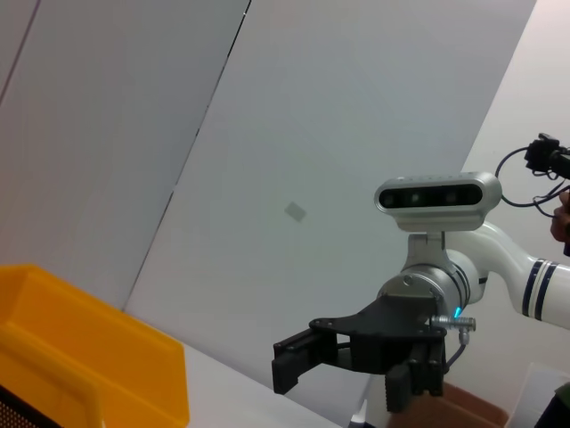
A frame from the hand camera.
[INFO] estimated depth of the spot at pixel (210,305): 85.6 cm
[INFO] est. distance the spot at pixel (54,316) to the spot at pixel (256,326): 36.7 cm
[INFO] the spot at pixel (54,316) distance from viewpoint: 53.0 cm
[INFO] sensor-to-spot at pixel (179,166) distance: 85.7 cm
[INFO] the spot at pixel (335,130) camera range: 81.8 cm
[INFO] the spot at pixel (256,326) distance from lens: 84.0 cm
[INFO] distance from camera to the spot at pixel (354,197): 81.2 cm
